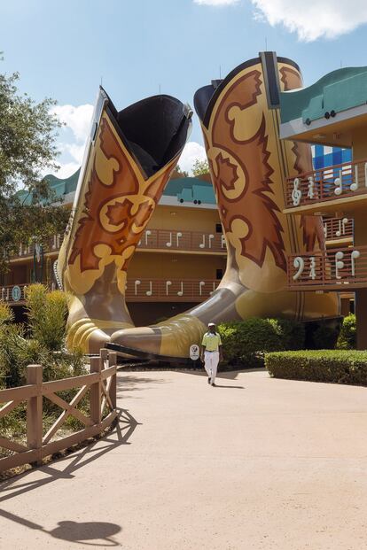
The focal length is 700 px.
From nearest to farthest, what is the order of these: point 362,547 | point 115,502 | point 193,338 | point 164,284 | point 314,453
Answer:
point 362,547 < point 115,502 < point 314,453 < point 193,338 < point 164,284

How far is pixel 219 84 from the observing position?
22375 millimetres

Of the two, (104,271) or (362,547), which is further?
(104,271)

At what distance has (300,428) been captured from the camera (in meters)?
8.84

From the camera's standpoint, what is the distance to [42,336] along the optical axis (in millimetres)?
10602

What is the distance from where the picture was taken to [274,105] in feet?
68.7

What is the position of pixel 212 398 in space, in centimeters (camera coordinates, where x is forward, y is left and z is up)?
(1229, -50, -216)

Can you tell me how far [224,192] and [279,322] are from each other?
15.0ft

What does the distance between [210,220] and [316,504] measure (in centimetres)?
3211

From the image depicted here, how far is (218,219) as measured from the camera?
37250 mm

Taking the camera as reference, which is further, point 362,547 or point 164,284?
point 164,284

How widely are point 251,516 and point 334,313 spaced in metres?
17.8

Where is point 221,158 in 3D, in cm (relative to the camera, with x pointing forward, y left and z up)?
(2150, -115, 359)

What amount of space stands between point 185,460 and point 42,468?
1386 millimetres

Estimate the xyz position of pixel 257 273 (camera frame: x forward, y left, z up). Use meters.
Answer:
(20.67, -2.18, 0.05)

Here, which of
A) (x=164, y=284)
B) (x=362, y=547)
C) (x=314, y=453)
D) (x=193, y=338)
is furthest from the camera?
(x=164, y=284)

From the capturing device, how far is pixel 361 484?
5.75m

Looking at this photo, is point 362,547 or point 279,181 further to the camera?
point 279,181

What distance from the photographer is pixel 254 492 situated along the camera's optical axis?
18.1 feet

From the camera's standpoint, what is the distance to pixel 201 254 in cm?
3550

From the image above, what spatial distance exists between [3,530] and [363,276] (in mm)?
13963

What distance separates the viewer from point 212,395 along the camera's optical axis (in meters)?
12.7

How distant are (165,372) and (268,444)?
1063 cm
